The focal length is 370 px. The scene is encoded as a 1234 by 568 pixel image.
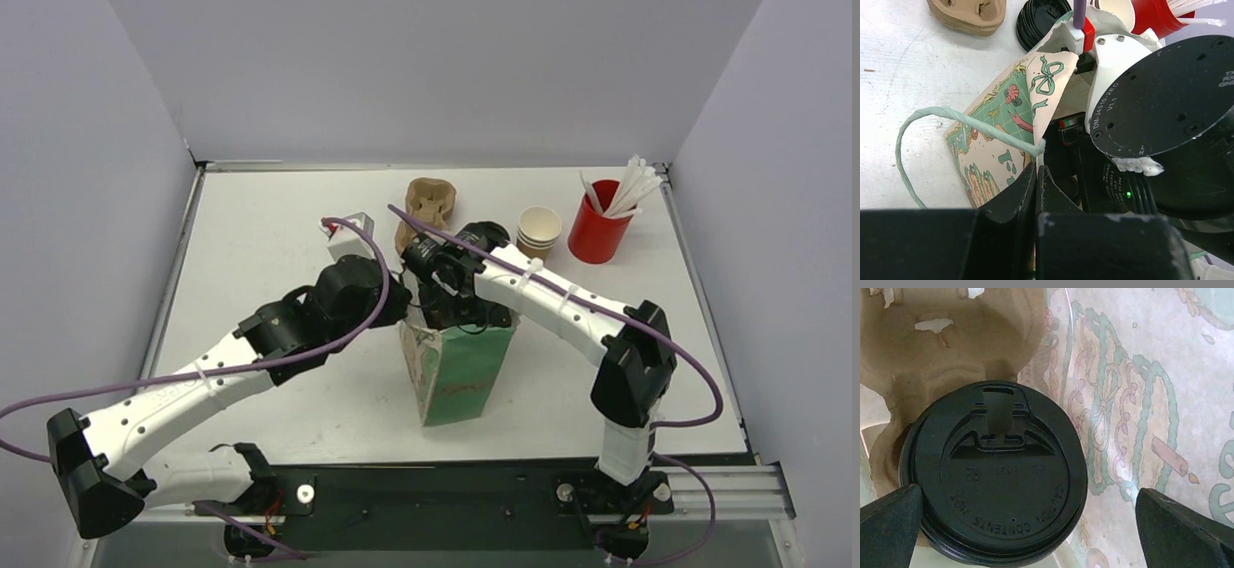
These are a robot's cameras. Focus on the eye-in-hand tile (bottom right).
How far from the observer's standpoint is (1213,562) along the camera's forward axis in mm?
85

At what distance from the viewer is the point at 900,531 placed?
0.397 feet

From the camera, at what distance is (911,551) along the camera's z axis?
13.2 centimetres

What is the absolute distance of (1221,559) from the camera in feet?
0.267

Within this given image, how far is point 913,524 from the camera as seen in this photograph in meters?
0.134

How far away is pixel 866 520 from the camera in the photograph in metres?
0.097

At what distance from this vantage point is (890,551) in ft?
0.370
